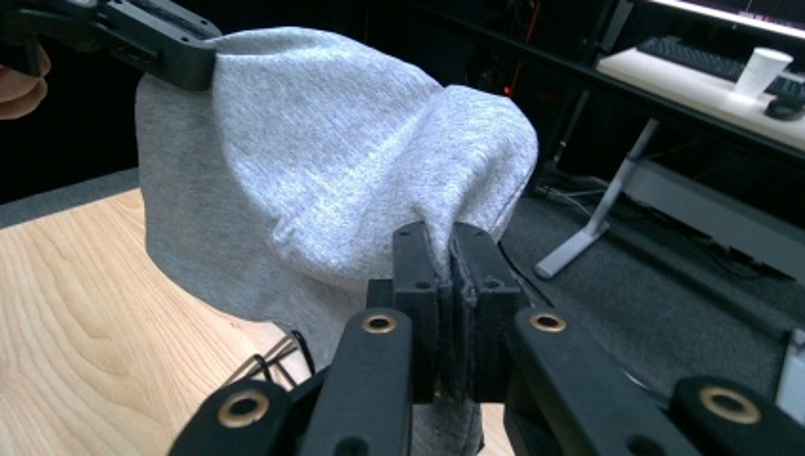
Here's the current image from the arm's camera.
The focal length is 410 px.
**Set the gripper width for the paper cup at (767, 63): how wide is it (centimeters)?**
roughly 6.8 cm

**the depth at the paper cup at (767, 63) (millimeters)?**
The camera is 926 mm from the paper cup at (767, 63).

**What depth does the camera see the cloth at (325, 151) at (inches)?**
6.9 in.

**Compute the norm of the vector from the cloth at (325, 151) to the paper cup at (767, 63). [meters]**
It's about 1.189 m.

